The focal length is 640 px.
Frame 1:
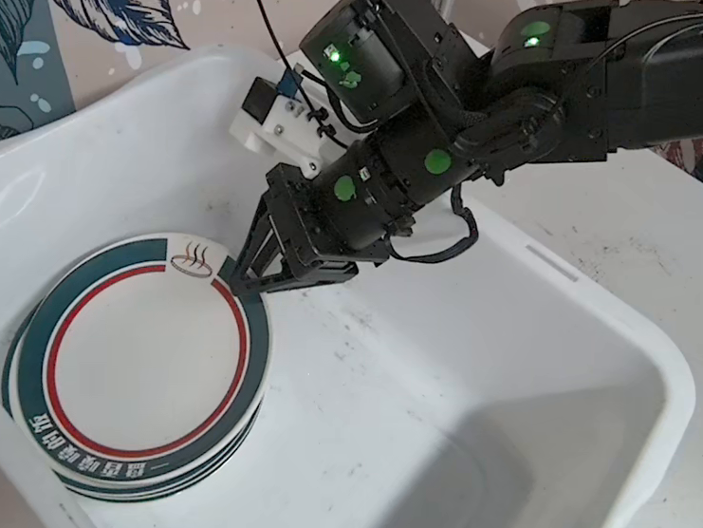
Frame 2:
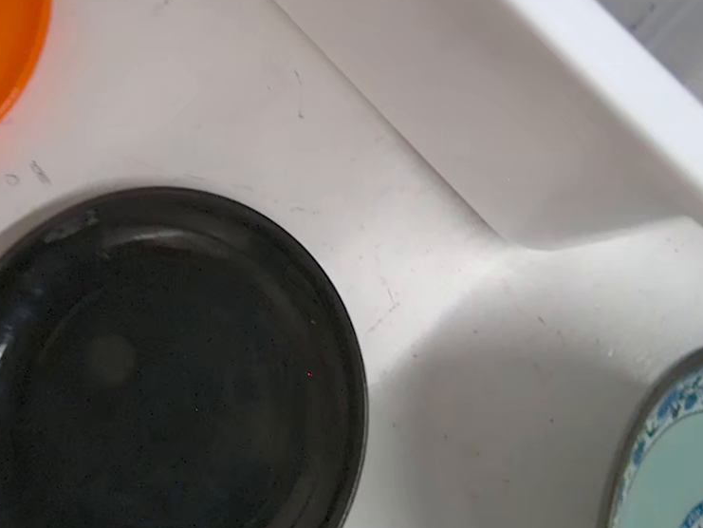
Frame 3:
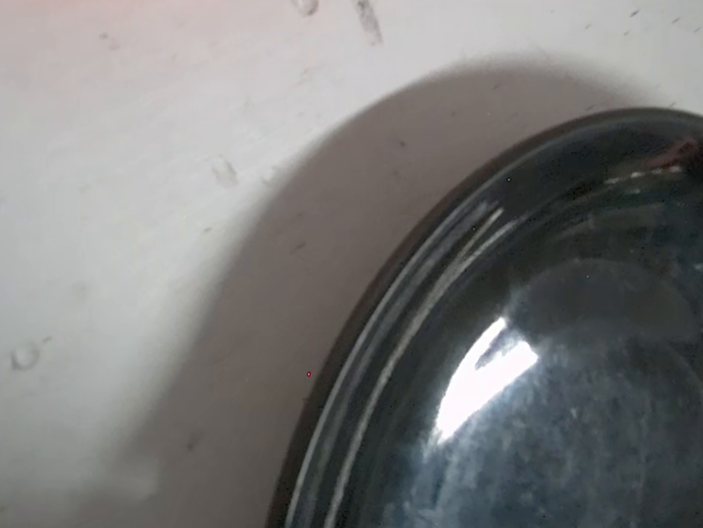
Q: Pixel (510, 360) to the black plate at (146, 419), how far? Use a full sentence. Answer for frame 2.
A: The segment joining pixel (510, 360) and the black plate at (146, 419) has a length of 0.145 meters.
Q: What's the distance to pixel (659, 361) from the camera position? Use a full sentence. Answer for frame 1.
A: Seen from the camera, pixel (659, 361) lies at a depth of 0.394 meters.
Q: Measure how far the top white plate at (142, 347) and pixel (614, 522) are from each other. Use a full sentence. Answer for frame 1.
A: Pixel (614, 522) lies at a distance from the top white plate at (142, 347) of about 0.329 meters.
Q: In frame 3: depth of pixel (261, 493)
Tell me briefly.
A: The camera sees pixel (261, 493) at a depth of 0.100 meters.
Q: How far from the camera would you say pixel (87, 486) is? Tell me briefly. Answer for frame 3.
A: The scene depth at pixel (87, 486) is 0.087 meters.
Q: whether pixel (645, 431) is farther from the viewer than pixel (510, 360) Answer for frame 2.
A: No
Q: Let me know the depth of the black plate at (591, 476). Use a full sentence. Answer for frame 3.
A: From the look of it, the black plate at (591, 476) is 0.122 meters from the camera.
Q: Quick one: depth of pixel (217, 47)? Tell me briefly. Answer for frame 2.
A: The camera is separated from pixel (217, 47) by 0.270 meters.
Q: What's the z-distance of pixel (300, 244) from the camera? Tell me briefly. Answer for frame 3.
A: Looking through the camera, pixel (300, 244) is about 0.099 meters away.
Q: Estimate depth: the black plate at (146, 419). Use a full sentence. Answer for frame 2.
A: The camera is separated from the black plate at (146, 419) by 0.234 meters.
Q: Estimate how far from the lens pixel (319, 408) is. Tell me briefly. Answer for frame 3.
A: In camera coordinates, pixel (319, 408) has a depth of 0.092 meters.
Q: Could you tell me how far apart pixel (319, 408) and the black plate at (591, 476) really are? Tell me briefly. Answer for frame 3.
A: Straight-line distance, pixel (319, 408) to the black plate at (591, 476): 0.059 meters.
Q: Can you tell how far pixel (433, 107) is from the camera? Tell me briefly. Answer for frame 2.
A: Pixel (433, 107) sits 0.217 meters from the camera.
